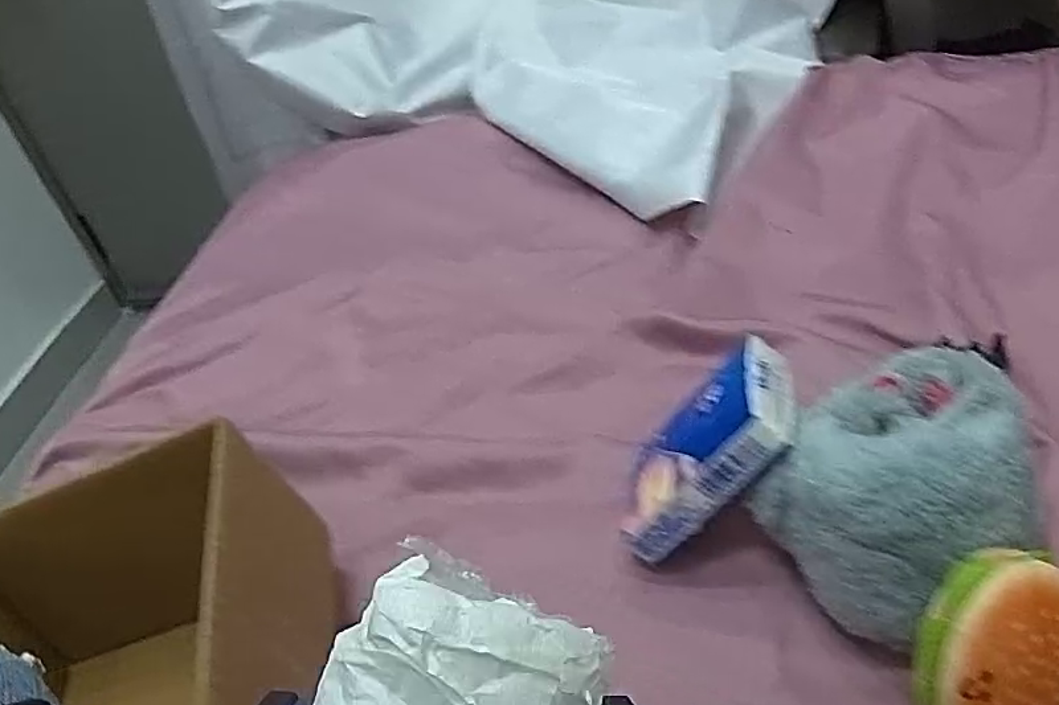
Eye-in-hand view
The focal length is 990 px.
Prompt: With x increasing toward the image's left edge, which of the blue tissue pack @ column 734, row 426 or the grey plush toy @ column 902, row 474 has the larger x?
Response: the blue tissue pack

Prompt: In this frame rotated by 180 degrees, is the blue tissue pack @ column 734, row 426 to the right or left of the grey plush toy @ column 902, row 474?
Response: right

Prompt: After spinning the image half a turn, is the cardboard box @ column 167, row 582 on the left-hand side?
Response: no

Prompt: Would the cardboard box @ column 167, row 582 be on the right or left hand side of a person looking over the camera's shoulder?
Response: left

